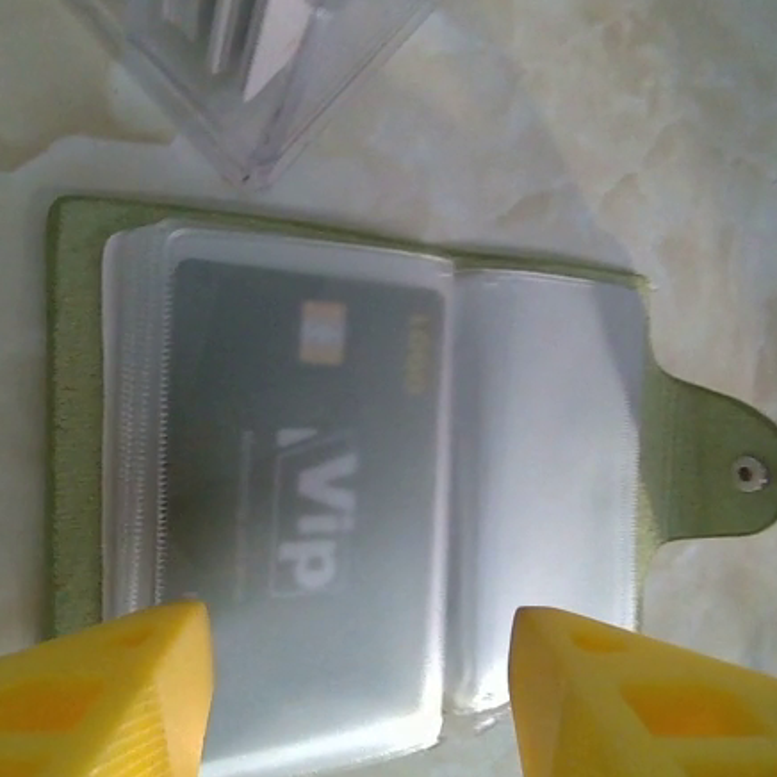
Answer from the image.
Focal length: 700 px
From the camera's view, the hand is located, with respect to the dark grey VIP credit card at (305,458), on the right.
Given the location of the card holder at (385,487), the move that brings the dark grey VIP credit card at (305,458) there in camera terms is 0.015 meters right, 0.007 meters down and 0.009 meters forward.
